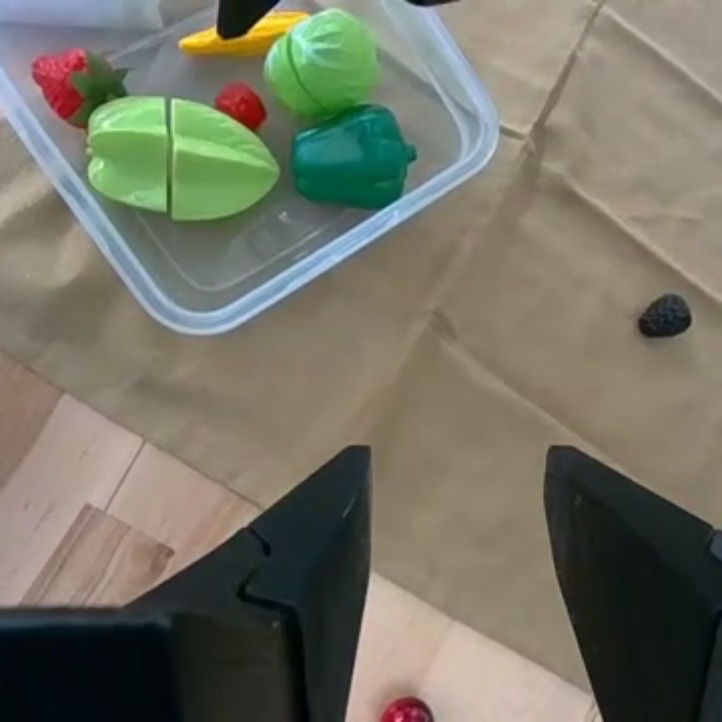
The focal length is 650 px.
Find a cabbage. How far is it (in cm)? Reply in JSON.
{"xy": [321, 59], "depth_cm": 28.7}
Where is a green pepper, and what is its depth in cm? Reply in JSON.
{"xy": [349, 155], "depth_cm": 29.3}
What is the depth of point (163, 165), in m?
0.272
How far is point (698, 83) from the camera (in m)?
0.399
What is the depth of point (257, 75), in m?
0.319
